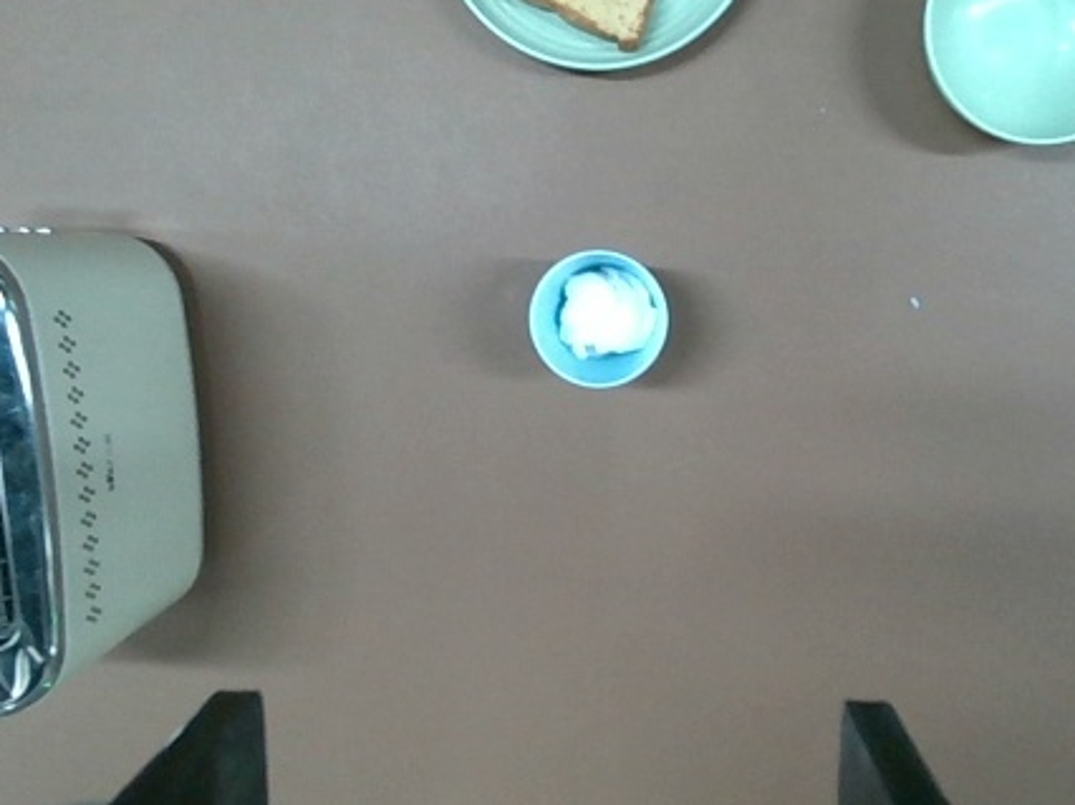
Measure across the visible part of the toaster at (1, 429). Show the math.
Physical size ≈ 25.0 cm
Opposite edges: (1, 228), (1, 712)
Size in pixels = 712 - 228 = 484 px
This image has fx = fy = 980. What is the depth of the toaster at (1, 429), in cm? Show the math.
Distance = focal length × physical size / size in pixels = 980 × 25.0 / 484 = 50.6 cm
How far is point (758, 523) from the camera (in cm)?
63.9
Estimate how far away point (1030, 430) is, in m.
0.621
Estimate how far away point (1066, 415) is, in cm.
61.8
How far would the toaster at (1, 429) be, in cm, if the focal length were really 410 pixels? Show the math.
Distance = focal length × physical size / size in pixels = 410 × 25.0 / 484 = 21.2 cm
